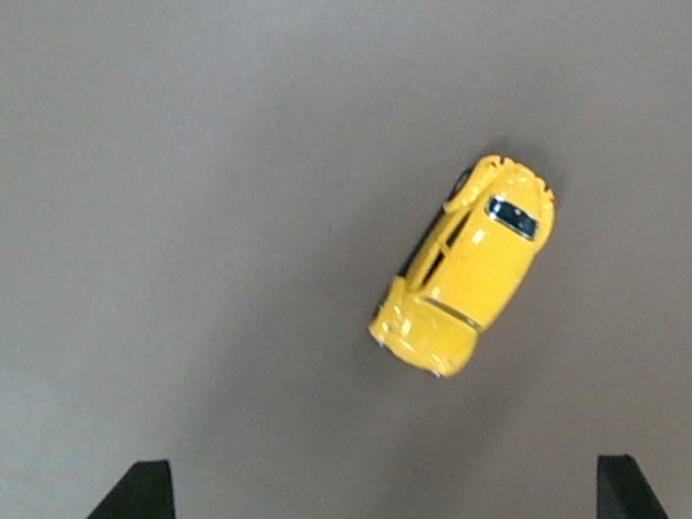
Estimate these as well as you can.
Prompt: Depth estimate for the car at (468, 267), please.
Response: 31.3 centimeters.

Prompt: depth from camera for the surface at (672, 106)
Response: 32.1 centimeters.

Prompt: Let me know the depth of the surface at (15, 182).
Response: 33.8 centimeters.

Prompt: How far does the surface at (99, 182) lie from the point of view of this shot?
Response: 33.7 centimeters.

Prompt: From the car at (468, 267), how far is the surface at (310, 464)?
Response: 13.9 centimeters.

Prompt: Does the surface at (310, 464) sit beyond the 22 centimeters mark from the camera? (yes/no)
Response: Yes.

